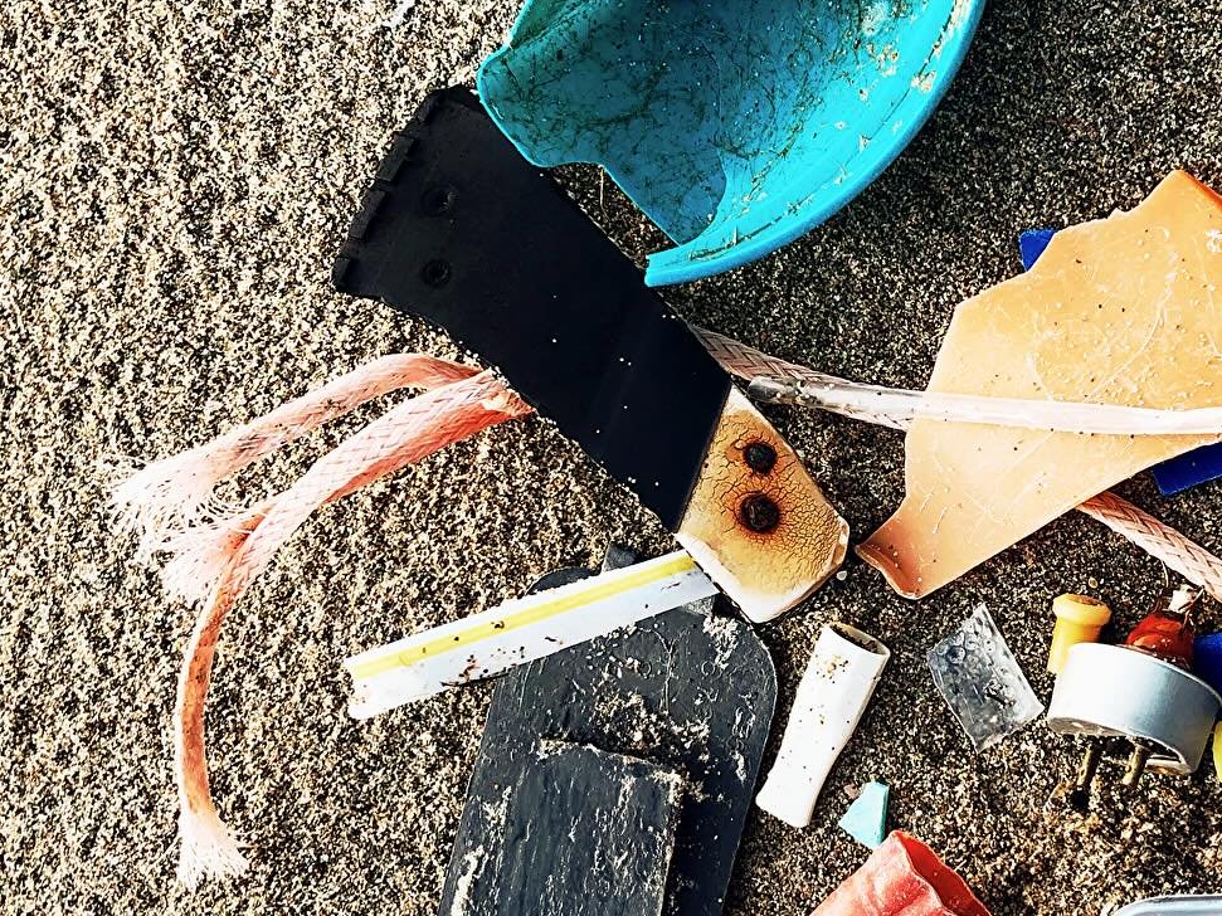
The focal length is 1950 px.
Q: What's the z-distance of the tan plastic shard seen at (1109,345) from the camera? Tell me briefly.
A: I'd estimate 28.3 cm.
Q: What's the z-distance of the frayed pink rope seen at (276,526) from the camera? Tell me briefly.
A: I'd estimate 29.6 cm.
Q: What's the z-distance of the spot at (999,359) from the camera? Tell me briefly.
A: I'd estimate 28.8 cm.
